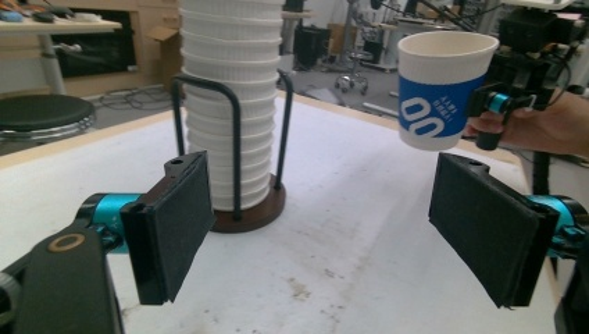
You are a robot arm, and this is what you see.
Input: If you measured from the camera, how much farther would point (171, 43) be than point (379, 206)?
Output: 199.0cm.
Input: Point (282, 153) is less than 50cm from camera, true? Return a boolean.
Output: True
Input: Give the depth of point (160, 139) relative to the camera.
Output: 41.3cm.
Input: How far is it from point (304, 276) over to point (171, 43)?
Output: 251.3cm.
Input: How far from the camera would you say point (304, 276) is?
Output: 23.3cm.
